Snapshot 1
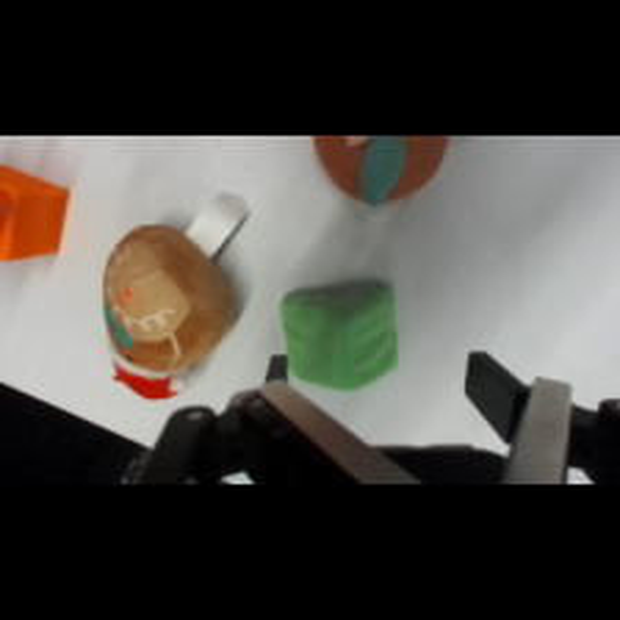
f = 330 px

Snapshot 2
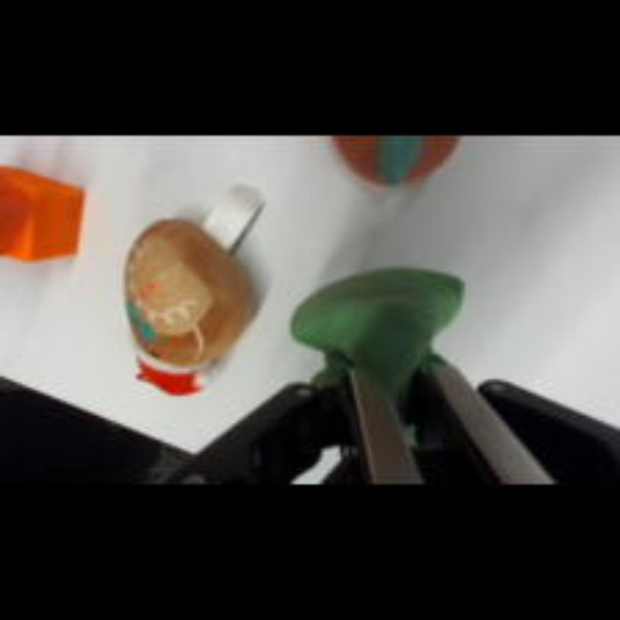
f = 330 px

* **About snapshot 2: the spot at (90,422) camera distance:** 60.3 centimetres
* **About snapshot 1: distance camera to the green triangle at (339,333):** 25.4 centimetres
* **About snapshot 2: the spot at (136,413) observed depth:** 33.3 centimetres
